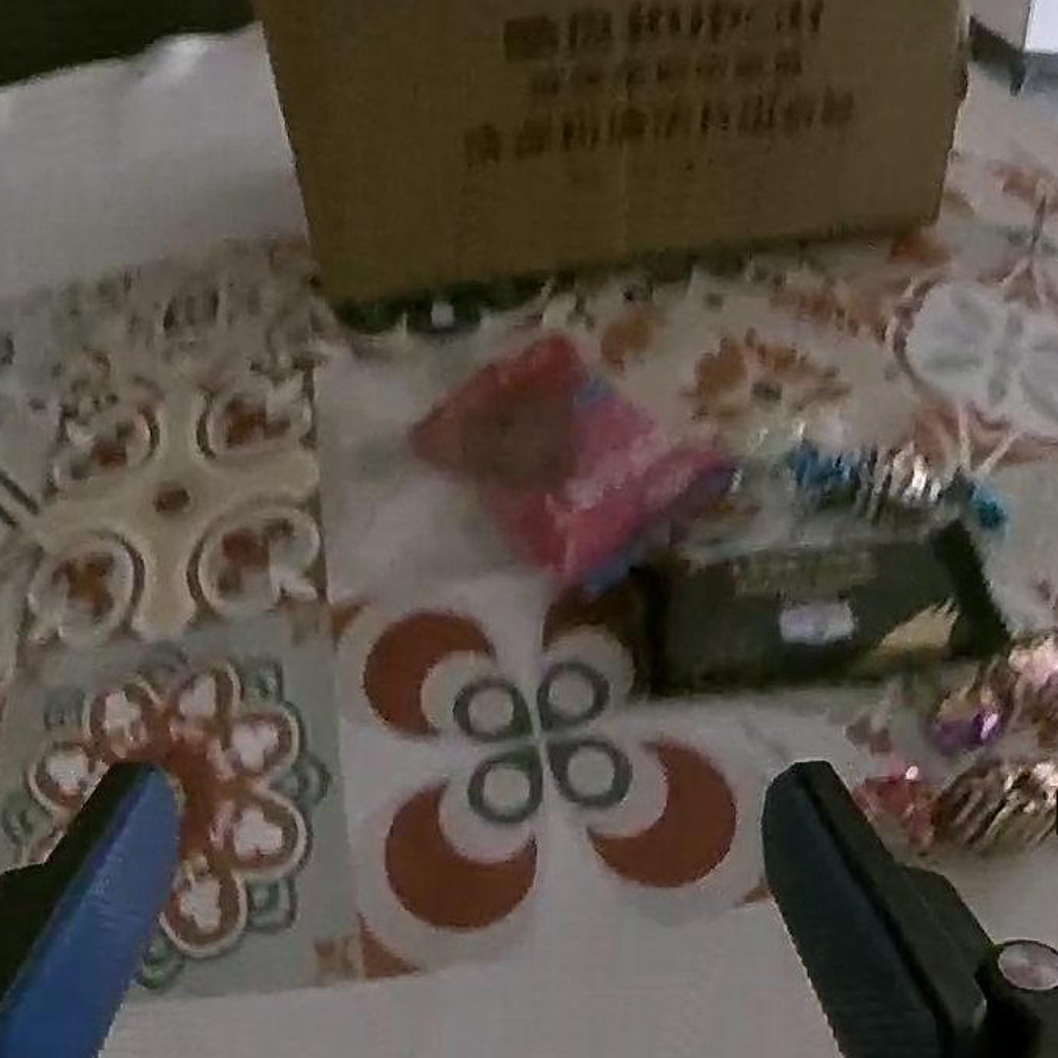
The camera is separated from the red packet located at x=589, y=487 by 9.5 inches.
